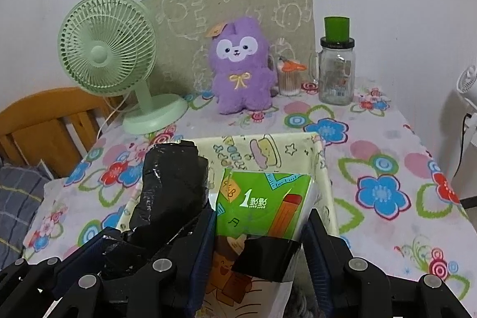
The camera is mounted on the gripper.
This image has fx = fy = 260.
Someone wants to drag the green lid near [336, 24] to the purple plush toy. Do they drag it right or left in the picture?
left
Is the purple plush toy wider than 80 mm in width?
yes
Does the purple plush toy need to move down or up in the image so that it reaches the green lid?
up
